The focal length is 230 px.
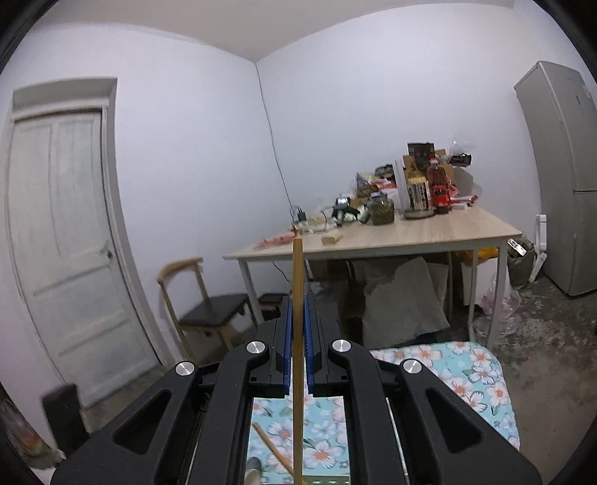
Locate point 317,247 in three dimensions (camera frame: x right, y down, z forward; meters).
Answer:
(0.079, 0.004, 0.838)

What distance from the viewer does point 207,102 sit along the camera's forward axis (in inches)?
62.43

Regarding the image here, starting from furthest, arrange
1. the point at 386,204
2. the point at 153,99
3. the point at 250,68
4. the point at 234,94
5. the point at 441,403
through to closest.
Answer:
the point at 250,68 → the point at 234,94 → the point at 153,99 → the point at 386,204 → the point at 441,403

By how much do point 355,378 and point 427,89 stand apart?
221.9 cm

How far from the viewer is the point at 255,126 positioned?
210.3cm

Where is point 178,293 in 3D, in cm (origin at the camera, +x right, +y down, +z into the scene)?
(-75.1, 30.3, 131.5)

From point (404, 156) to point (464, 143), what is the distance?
581 millimetres

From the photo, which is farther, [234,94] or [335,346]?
[234,94]

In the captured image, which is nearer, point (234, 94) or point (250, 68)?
point (234, 94)

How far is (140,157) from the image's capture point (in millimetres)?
1131

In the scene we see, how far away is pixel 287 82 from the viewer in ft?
6.631

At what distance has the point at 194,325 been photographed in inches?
43.45

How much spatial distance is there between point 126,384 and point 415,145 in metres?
2.592

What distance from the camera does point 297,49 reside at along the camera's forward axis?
184.4cm

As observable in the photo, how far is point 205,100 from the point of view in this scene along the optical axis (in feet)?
5.150

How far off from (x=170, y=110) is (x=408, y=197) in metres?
1.691

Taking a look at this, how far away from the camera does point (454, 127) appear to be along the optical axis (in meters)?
1.376
